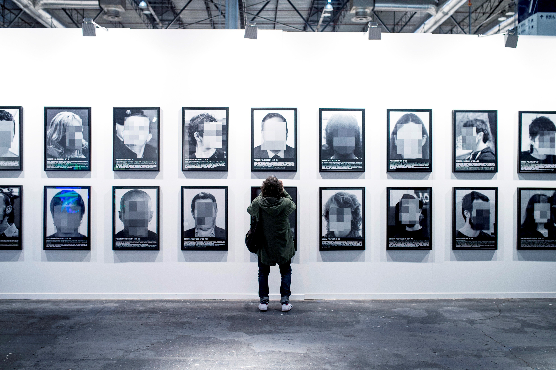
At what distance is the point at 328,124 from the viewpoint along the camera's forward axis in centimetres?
483

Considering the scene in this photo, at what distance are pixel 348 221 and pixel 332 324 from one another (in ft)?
4.56

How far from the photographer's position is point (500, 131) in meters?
4.95

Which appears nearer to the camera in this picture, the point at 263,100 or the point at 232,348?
the point at 232,348

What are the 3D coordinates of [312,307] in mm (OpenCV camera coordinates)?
(429, 1522, 4578)

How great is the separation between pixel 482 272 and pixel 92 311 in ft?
16.5

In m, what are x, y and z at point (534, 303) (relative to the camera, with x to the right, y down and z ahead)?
(3.36, 1.55, 4.82)

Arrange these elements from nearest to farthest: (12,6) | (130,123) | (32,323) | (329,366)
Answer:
(329,366) → (32,323) → (130,123) → (12,6)

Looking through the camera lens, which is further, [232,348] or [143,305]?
[143,305]

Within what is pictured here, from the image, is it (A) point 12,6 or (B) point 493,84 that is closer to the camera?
(B) point 493,84

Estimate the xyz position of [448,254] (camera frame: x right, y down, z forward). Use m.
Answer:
(2.30, 0.93, 4.96)

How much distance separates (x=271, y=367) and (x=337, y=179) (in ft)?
8.42

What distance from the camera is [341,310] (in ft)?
14.7

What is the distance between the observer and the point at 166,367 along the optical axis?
120 inches

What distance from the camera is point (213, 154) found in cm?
480

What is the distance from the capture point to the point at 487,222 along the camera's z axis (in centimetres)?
494

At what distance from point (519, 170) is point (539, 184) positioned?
0.36 m

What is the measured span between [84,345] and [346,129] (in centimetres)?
379

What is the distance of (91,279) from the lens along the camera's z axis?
4.85m

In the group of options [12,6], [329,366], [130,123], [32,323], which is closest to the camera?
[329,366]

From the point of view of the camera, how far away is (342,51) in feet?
16.0

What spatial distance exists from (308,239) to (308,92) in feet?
6.38

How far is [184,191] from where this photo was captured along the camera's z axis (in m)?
4.81
